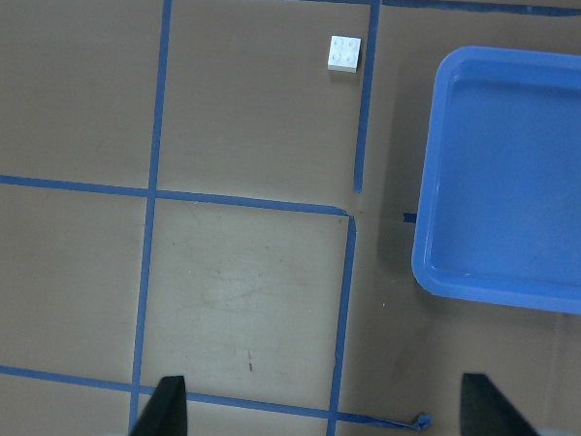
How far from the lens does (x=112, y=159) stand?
0.54m

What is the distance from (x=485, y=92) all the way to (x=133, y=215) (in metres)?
0.43

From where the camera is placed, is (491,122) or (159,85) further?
(159,85)

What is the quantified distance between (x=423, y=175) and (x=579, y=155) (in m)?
0.18

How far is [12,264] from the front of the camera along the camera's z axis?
55.7cm

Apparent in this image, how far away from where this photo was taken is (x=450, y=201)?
505 mm

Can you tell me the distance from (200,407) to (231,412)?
3.8cm

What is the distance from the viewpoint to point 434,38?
50.2cm

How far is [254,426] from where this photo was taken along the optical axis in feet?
1.76

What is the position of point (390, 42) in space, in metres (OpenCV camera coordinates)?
(0.112, -0.198, 0.507)

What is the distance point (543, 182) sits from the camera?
1.625 feet

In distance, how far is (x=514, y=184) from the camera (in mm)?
498

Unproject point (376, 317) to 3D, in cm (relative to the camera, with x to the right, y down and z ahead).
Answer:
(10.0, 11.4, 52.0)

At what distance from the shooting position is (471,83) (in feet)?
1.63

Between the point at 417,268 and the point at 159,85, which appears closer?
the point at 417,268

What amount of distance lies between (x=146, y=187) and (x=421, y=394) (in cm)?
40.2

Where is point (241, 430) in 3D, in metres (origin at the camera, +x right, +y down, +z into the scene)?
(-0.059, 0.255, 0.539)

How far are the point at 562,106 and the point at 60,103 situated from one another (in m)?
0.58

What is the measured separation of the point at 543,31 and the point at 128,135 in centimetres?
48.5

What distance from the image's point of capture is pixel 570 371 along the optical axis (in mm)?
501
